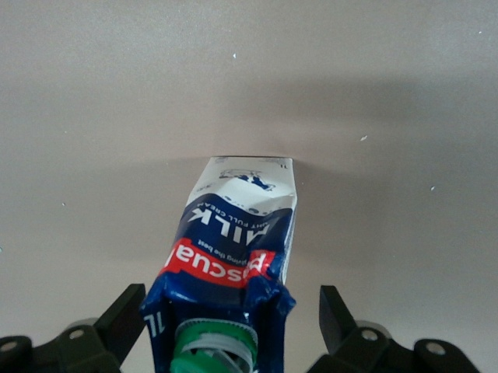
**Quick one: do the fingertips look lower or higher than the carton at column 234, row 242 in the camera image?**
lower

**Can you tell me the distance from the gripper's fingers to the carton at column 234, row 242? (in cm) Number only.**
4.3

